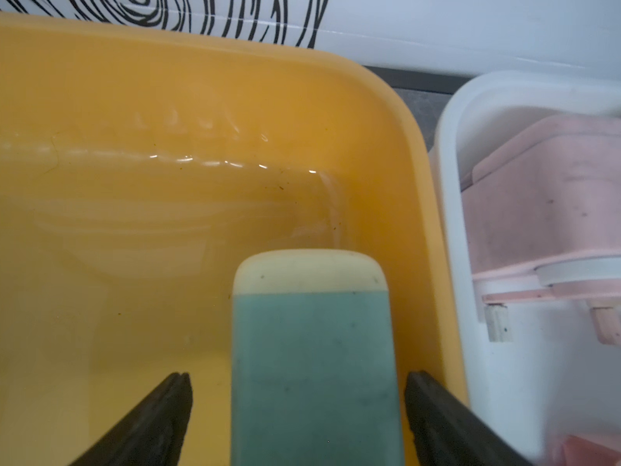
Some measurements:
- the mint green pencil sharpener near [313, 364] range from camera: 7.6 centimetres
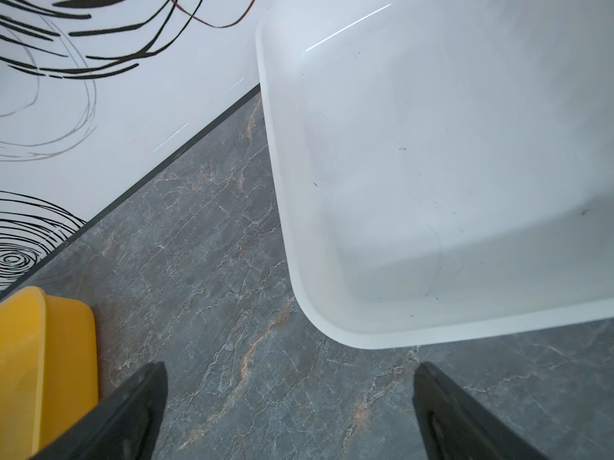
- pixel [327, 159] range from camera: 28.4 centimetres
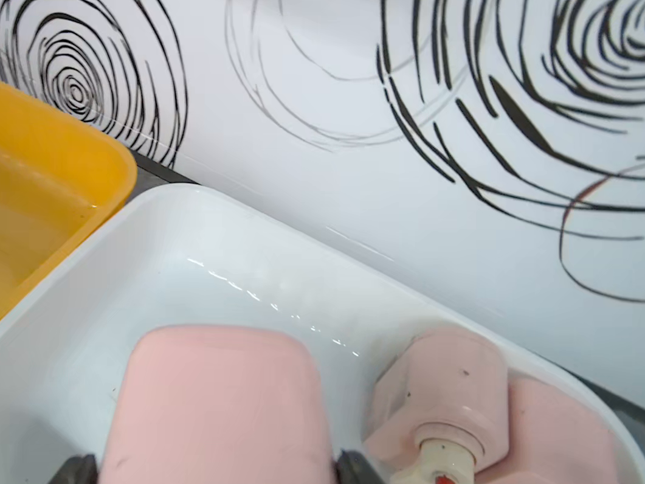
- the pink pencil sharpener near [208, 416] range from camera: 8.8 centimetres
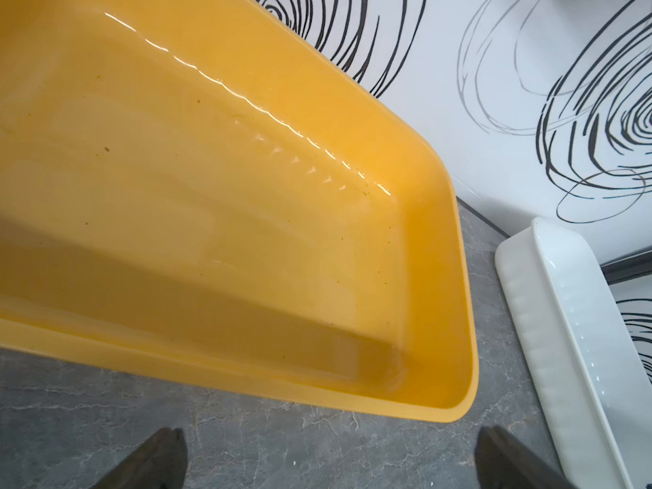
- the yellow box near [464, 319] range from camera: 24.4 centimetres
